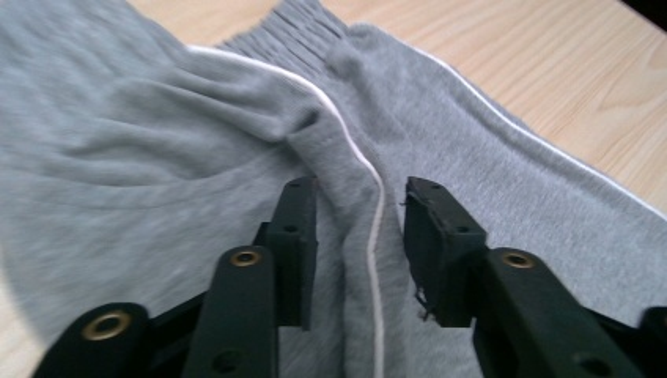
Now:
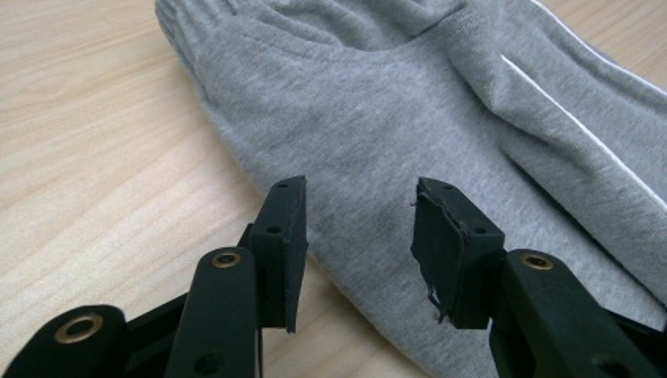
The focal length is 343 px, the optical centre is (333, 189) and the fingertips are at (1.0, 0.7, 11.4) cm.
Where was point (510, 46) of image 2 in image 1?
[413, 114]
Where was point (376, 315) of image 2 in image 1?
out of view
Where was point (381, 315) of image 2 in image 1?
out of view
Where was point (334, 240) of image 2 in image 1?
out of view
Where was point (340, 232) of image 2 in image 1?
out of view
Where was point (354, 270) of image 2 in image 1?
out of view
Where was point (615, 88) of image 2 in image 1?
[526, 156]
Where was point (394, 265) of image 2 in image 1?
out of view
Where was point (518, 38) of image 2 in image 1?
[422, 105]
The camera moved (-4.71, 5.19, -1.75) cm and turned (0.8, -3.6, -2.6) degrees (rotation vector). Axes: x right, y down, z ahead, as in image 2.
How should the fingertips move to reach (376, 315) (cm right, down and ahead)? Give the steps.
Same point in image 1: out of view, so can't triangulate
Depth by eye ≈ 10.7 cm
Right of the camera = (x − centre x) × depth / focal length = (376 − 333) × 10.7 / 343 = 1.3 cm
Down from the camera = (y − centre y) × depth / focal length = (315 − 189) × 10.7 / 343 = 3.9 cm
Offset = (right, down, depth) − fingertips = (1.3, 3.9, 10.7) − (1.0, 0.7, 11.4) = (0.3, 3.2, -0.7) cm
Would closing now pinch that exact spot? no
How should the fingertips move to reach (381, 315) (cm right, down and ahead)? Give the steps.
Same point in image 1: out of view, so can't triangulate
Depth by eye ≈ 10.7 cm
Right of the camera = (x − centre x) × depth / focal length = (381 − 333) × 10.7 / 343 = 1.5 cm
Down from the camera = (y − centre y) × depth / focal length = (315 − 189) × 10.7 / 343 = 3.9 cm
Offset = (right, down, depth) − fingertips = (1.5, 3.9, 10.7) − (1.0, 0.7, 11.4) = (0.5, 3.2, -0.7) cm
Would closing now pinch that exact spot? no
